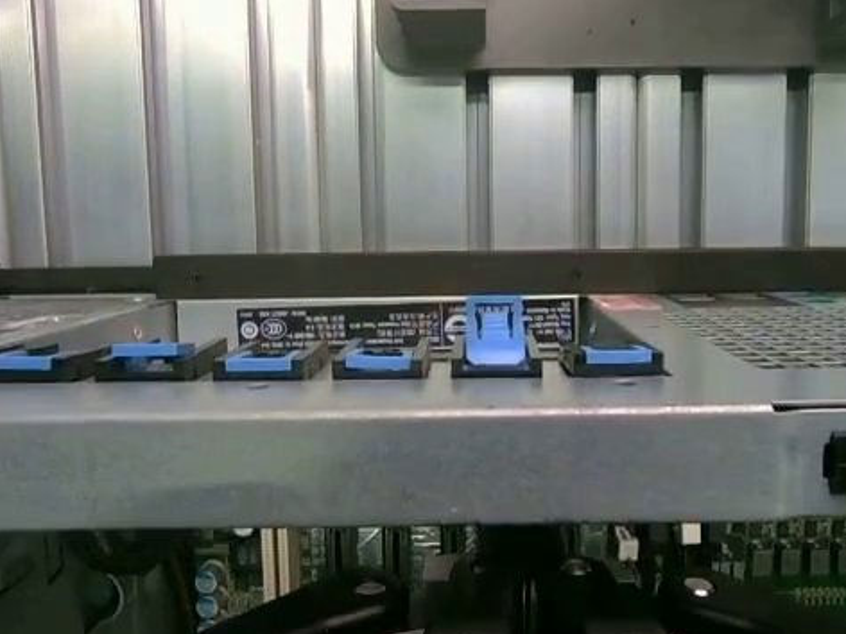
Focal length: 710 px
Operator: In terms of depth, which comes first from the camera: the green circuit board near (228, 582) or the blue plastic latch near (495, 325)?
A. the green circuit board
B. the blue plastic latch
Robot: B. the blue plastic latch
